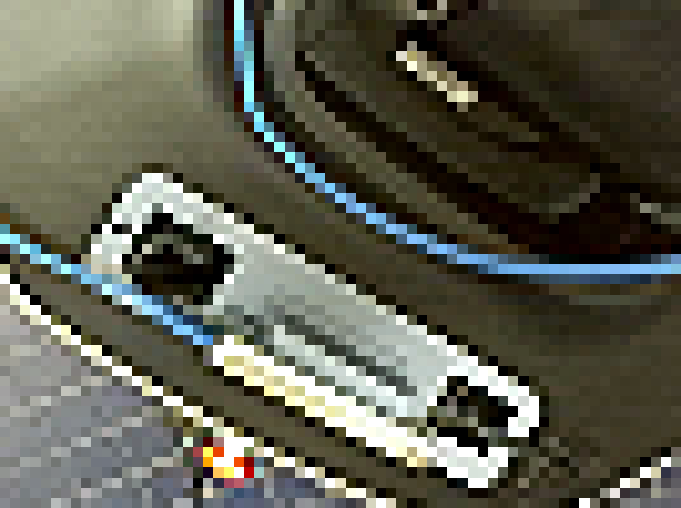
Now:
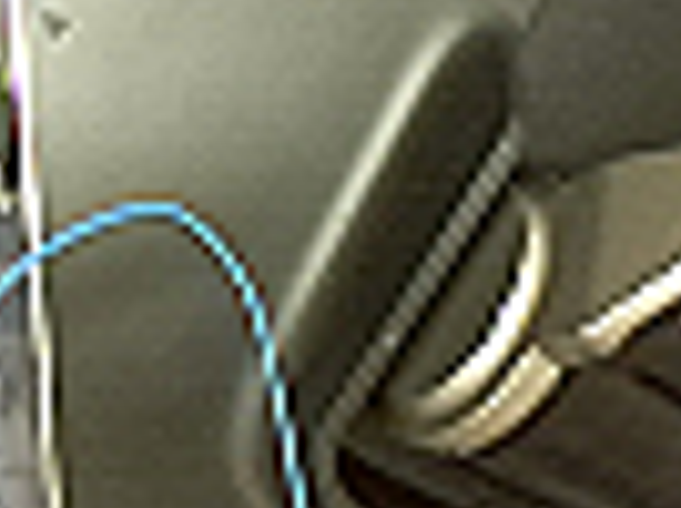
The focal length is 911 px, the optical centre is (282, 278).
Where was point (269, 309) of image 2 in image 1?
out of view
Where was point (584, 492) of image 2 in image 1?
[586, 82]
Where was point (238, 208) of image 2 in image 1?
out of view
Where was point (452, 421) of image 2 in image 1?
out of view
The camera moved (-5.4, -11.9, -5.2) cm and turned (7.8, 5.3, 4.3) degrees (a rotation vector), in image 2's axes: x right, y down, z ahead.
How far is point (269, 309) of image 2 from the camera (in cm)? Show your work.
In image 1: out of view, so can't triangulate
Depth by eye ≈ 39.4 cm
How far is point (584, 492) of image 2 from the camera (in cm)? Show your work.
In image 1: (586, 82)
Lens distortion: small
With the camera's turn undone = (586, 82) rotated by (-7.8, -5.3, -4.3) degrees = (479, 194)
Parallax in y = 194 − 492 = -298 px
Pixels from centre = 194 − 278 = -84 px
Depth = (focal length × move down − pixels from centre × move ahead) / parallax = (911 × (-11.9) − (-84) × (-5.2)) / (-298) = (-10840.9 − 436.8) / (-298) = -11277.7 / (-298) = 37.8 cm
